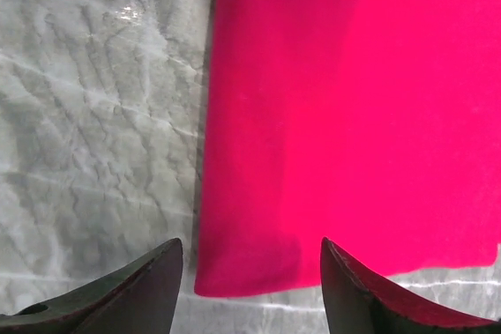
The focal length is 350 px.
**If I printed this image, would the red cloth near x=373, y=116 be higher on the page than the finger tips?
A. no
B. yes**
B.

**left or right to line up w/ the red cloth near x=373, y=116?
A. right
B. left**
A.

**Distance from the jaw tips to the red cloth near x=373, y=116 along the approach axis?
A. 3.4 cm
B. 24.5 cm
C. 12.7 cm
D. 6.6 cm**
D.

